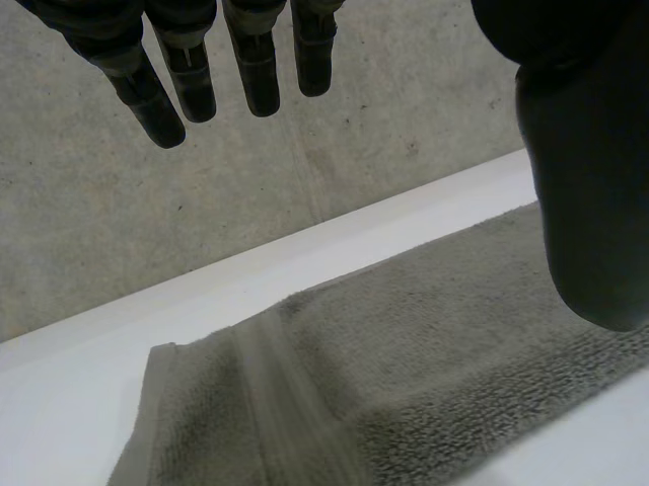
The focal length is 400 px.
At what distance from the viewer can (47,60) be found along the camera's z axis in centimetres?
52.3

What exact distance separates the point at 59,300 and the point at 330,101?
516mm

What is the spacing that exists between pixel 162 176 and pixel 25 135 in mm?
176

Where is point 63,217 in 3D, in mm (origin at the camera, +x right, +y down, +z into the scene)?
(-370, -41, 557)

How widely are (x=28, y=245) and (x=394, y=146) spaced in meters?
0.593

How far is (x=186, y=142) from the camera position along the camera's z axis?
1.959 feet

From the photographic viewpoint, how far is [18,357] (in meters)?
0.473

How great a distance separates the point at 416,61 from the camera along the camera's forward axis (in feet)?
2.325

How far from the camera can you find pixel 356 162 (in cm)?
70.0

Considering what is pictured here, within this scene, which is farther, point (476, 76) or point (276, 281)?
point (476, 76)

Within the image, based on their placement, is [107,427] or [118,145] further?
[118,145]

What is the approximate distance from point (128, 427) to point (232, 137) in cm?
45.1

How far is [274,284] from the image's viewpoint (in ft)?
1.566

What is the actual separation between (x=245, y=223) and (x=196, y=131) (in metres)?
0.160

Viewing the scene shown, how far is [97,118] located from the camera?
55.4 cm

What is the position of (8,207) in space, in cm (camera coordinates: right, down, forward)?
(-42.8, -5.3, 53.3)

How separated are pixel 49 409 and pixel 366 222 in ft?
1.464

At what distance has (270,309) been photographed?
0.406 meters

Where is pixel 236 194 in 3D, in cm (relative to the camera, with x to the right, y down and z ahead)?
(-14.2, -8.2, 63.7)

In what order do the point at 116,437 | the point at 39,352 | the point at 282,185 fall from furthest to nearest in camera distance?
the point at 282,185
the point at 39,352
the point at 116,437

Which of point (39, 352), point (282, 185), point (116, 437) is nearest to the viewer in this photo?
point (116, 437)

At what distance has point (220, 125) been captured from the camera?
2.006ft

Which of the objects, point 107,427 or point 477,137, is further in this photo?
point 477,137
